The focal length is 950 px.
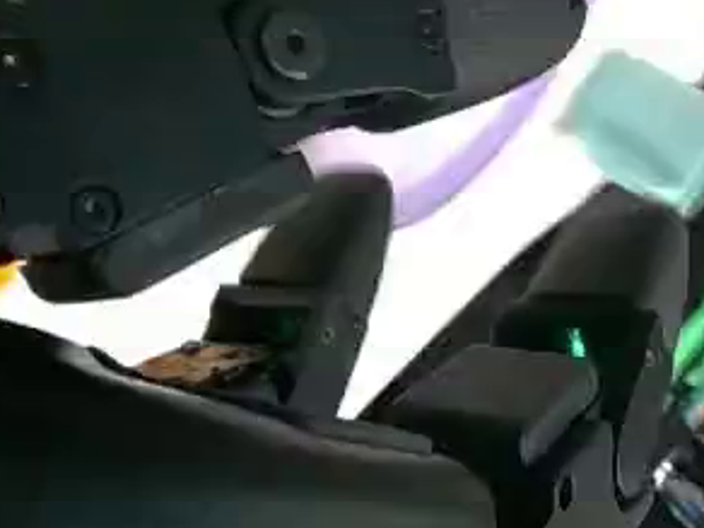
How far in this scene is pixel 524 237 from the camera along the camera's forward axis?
0.687m

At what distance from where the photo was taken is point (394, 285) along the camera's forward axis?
537mm

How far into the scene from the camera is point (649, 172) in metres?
0.566

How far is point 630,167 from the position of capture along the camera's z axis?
1.887 feet

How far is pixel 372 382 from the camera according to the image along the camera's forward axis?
2.006 feet

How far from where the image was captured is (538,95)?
470 millimetres

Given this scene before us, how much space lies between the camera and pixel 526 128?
56.3 centimetres

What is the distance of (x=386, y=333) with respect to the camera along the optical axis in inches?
22.85

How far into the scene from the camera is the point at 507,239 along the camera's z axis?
25.94 inches
